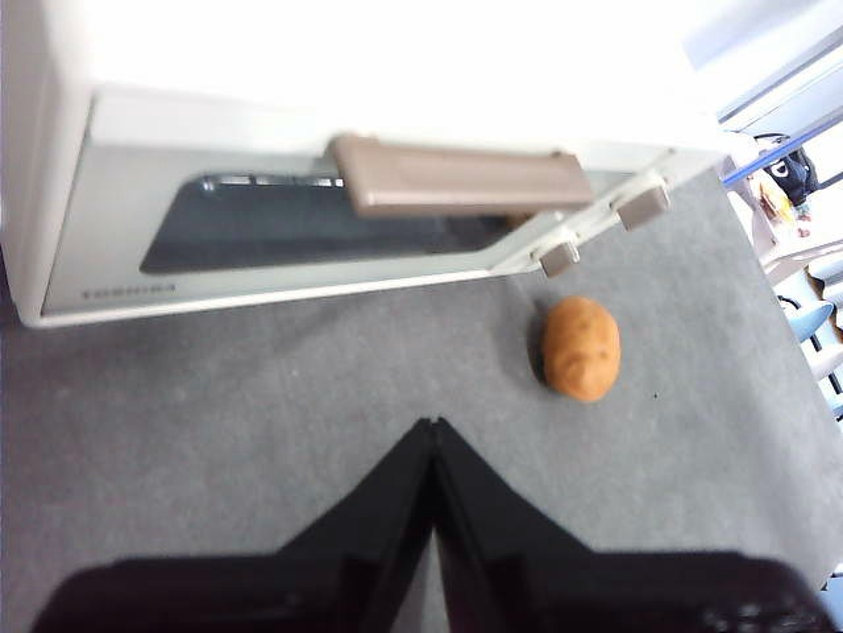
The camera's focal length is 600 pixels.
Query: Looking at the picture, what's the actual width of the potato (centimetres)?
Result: 6.3 centimetres.
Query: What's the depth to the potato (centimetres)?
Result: 46.5 centimetres.
